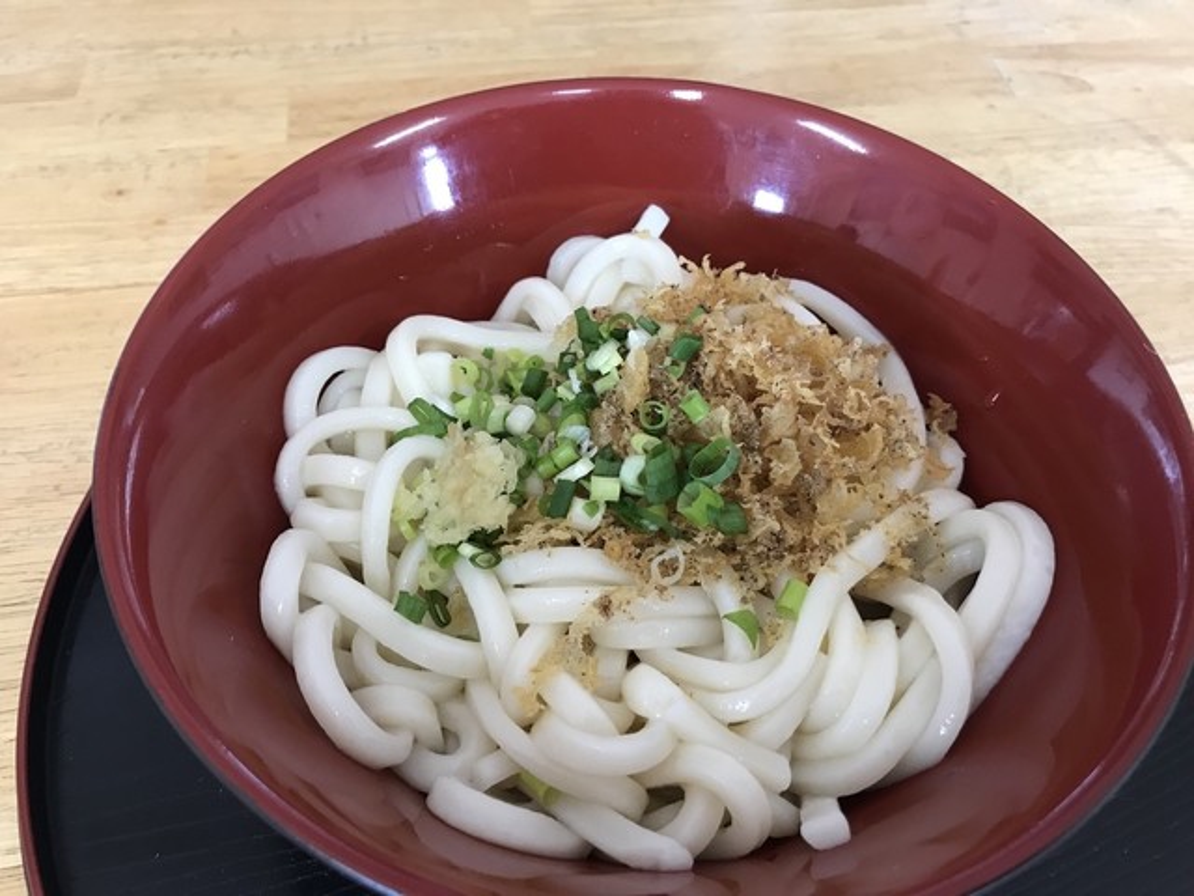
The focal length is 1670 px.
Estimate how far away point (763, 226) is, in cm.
34.9
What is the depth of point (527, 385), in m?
0.329
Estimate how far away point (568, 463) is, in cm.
31.2
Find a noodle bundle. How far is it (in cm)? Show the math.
Position in the image: (625, 583)
Edges: (284, 532), (1045, 594)
Size in pixels = sqrt((1045 - 284)^2 + (594 - 532)^2) = 764 px
Physical size: about 14.0 cm
Distance = focal length * physical size / size in pixels = 1670 * 14.0 / 764 = 30.6 cm
